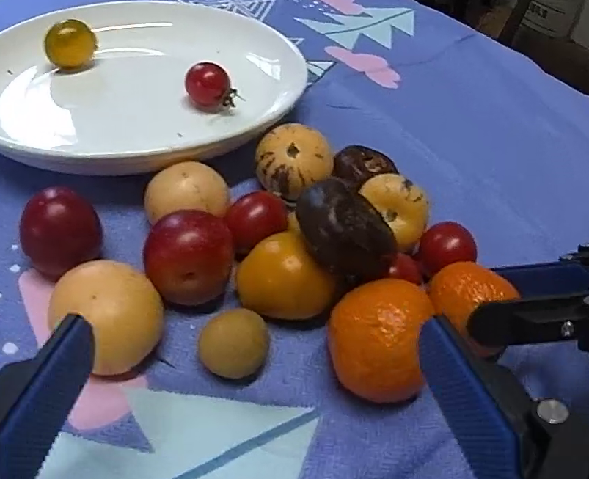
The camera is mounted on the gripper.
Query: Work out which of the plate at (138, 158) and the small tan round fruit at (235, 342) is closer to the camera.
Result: the small tan round fruit
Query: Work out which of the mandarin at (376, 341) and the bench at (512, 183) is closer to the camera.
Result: the mandarin
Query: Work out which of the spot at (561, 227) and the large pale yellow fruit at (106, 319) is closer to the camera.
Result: the large pale yellow fruit at (106, 319)
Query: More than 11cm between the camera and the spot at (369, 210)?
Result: yes
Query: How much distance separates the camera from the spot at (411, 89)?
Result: ~14.6in
